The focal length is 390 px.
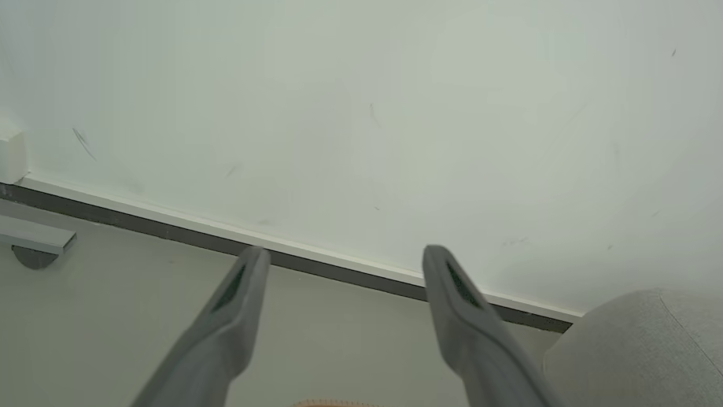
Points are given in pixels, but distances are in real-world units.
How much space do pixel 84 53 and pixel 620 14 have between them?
80.5 centimetres

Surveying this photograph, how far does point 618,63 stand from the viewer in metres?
0.615

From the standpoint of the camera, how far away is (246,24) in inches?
22.37

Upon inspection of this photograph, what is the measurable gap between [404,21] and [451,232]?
398 mm

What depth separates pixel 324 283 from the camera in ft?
2.664

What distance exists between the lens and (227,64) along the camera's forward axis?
0.596 metres

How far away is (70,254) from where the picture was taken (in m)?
0.647

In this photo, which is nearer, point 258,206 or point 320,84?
point 320,84

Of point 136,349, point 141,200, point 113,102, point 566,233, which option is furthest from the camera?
point 566,233

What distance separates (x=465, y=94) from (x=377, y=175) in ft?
0.651

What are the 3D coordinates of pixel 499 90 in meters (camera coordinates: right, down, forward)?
(0.217, -0.177, 0.633)

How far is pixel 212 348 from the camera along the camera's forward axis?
7.4 centimetres

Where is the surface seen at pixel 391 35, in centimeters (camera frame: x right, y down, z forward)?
(4.3, -24.7, 58.3)

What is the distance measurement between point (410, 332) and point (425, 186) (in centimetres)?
30.0

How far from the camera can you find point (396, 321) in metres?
0.790

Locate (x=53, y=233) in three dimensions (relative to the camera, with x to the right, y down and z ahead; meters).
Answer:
(-0.499, 0.047, 0.580)

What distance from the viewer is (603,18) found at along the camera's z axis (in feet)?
1.905

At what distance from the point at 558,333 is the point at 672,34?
0.653 m

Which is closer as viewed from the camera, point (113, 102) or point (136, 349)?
point (136, 349)

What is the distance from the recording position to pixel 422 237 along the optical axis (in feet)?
2.562

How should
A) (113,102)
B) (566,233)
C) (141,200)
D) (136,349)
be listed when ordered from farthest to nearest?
1. (566,233)
2. (141,200)
3. (113,102)
4. (136,349)

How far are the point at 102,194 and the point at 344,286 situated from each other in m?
0.516

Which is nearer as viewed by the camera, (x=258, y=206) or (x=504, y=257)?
(x=258, y=206)
